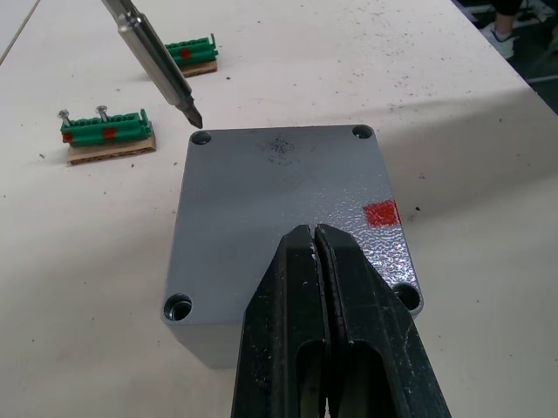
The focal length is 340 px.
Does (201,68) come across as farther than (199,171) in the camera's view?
Yes

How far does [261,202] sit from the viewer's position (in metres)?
0.12

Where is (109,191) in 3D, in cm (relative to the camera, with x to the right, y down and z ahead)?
(-9.5, -0.9, 19.1)

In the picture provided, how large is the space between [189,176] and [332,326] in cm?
8.0

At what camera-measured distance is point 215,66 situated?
252mm

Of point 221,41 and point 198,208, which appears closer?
point 198,208

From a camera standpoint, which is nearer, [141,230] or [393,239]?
[393,239]

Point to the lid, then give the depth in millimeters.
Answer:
(279, 196), 119 millimeters

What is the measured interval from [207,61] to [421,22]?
189mm

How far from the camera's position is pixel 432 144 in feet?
0.69

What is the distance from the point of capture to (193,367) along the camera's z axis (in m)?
0.14

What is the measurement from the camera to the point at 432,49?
0.27m

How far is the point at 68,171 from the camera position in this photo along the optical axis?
200 millimetres

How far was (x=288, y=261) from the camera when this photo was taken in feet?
0.26

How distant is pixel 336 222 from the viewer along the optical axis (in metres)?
0.11

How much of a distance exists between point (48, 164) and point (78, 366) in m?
0.12

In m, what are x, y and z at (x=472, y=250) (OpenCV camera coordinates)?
(0.093, 0.021, 0.165)

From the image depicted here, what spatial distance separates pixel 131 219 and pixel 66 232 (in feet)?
0.11
